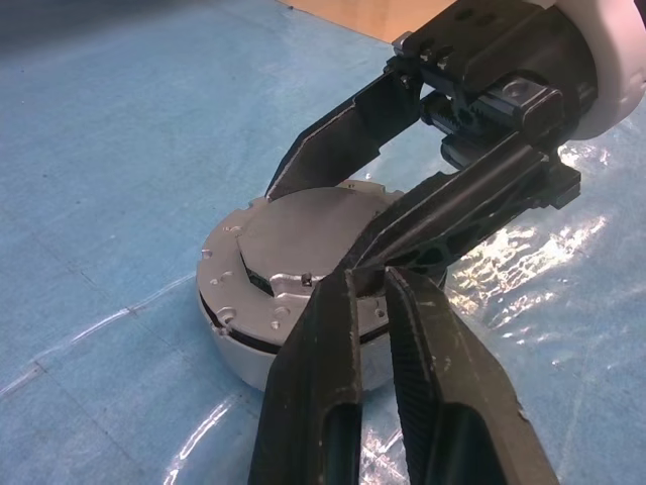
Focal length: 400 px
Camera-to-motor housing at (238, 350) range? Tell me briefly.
That's 12.2cm.
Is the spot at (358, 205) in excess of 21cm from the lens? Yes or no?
No
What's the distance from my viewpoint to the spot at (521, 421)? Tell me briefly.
Approximately 5.8cm.
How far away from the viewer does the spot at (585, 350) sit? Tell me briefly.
I'd say 17.2cm.
